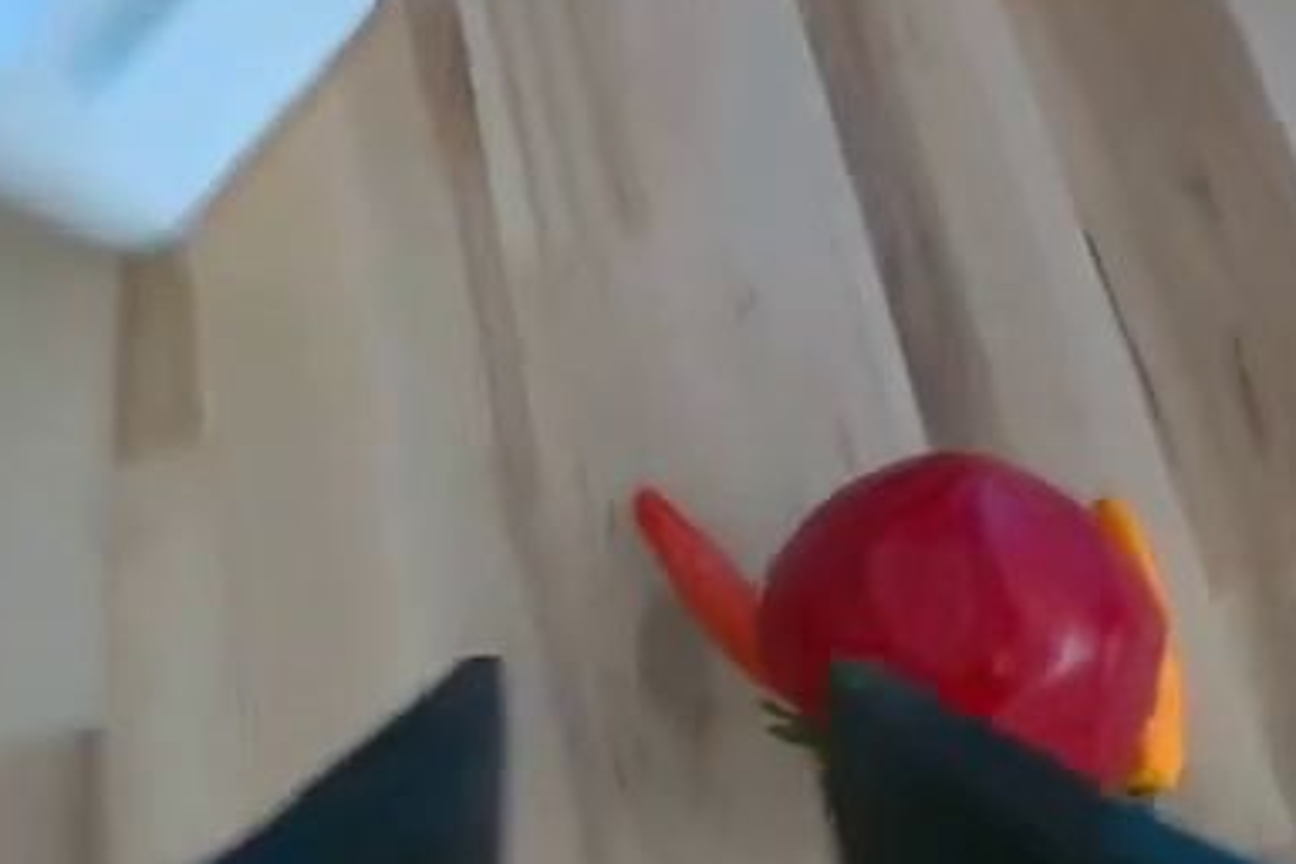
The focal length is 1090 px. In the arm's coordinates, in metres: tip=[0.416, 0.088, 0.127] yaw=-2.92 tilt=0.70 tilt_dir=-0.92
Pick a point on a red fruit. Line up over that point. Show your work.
Red fruit: at (953, 578)
Going straight down, the gripper lands at: (840, 758)
Gap right in the picture ≈ 0.026 m
Gap up in the picture ≈ 0.024 m
Picture right, in the arm's axes = (cos(yaw), sin(yaw)) = (cos(-2.92), sin(-2.92)) = (-0.976, -0.220)
Picture up, in the arm's axes = (-sin(yaw), cos(yaw)) = (0.220, -0.976)
Move = gap right · picture right + gap up · picture up = 0.026 · (-0.976, -0.220) + 0.024 · (0.220, -0.976) = (-0.020, -0.029) m
Goal = tip + move = (0.416, 0.088) + (-0.020, -0.029) = (0.396, 0.059) m
Distance to move = √((-0.020)² + (-0.029)²) = 0.035 m
Lined up to begin with (within 0.02 m)? 0.035 ≥ 0.02, so no
